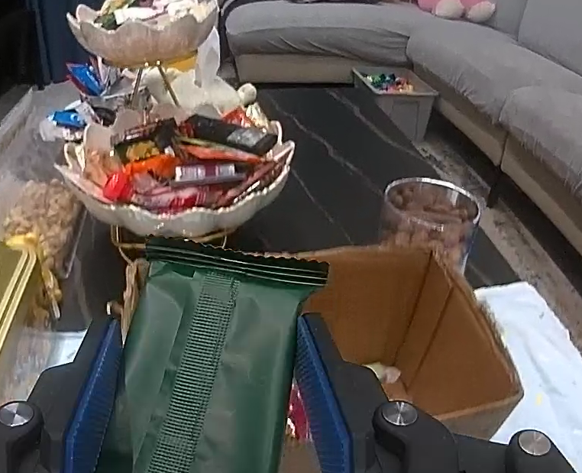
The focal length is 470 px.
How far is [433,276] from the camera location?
35.7 centimetres

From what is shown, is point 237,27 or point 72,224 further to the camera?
point 237,27

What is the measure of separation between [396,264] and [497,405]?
0.468ft

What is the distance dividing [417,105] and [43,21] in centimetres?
195.3

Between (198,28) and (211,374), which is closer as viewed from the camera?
(211,374)

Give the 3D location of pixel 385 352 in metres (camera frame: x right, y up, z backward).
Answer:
(0.089, -0.106, -0.418)

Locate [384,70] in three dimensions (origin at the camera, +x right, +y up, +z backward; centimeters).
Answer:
(41.3, 68.5, -187.7)

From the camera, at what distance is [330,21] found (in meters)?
1.766

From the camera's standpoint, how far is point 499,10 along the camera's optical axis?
1.941 metres

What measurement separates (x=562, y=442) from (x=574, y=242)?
2.798 feet

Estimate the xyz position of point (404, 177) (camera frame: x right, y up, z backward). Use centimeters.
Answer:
(18.7, 9.3, -75.1)

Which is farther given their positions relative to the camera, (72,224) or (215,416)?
(72,224)

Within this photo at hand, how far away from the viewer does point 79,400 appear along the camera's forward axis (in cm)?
8.0

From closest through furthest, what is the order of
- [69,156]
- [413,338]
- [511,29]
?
[413,338], [69,156], [511,29]

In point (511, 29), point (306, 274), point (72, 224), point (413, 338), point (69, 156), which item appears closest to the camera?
point (306, 274)

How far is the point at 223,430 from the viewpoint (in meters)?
0.103

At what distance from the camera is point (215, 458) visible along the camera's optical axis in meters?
0.099

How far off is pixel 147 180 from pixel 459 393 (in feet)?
1.254

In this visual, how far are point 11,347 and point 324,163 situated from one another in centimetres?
57.5

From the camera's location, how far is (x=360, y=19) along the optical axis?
1.793m

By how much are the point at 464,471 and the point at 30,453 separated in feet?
0.251

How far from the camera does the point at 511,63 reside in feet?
4.567

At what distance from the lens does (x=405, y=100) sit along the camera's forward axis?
1.678 m
